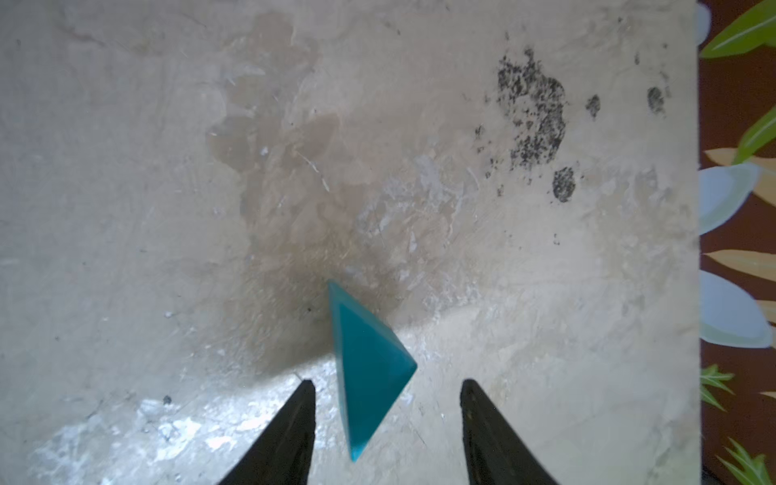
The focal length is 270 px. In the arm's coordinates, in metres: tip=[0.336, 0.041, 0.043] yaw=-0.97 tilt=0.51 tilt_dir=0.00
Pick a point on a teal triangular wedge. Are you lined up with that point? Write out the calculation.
Teal triangular wedge: pixel (376, 364)
Spot straight below the gripper: (383, 395)
Error right in the image ≈ -0.002 m
Error up in the image ≈ 0.010 m
Image right, in the arm's axes = (cos(yaw), sin(yaw)) = (cos(-0.97), sin(-0.97)) = (0.565, -0.825)
Image up, in the arm's axes = (-sin(yaw), cos(yaw)) = (0.825, 0.565)
Move = error right · image right + error up · image up = -0.002 · (0.565, -0.825) + 0.010 · (0.825, 0.565) = (0.007, 0.007) m
New position = tip + move = (0.336, 0.041) + (0.007, 0.007) = (0.343, 0.048) m
Distance to move = √(0.007² + 0.007²) = 0.010 m
Lined up (within 0.02 m)? 0.010 < 0.02, so yes
